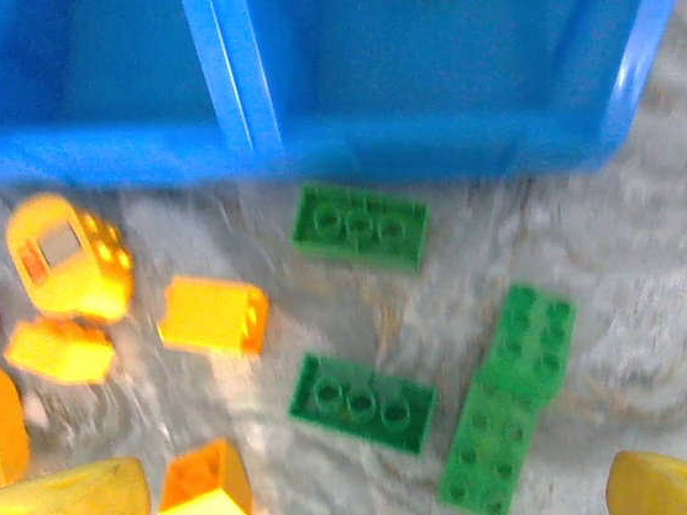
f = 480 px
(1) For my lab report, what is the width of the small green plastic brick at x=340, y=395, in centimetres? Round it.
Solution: 3
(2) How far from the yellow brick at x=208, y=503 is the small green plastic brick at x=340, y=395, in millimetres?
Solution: 75
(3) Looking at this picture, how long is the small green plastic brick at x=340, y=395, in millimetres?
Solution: 63
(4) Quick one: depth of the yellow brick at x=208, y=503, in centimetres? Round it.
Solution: 21
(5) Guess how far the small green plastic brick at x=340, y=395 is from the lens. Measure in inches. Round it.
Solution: 9
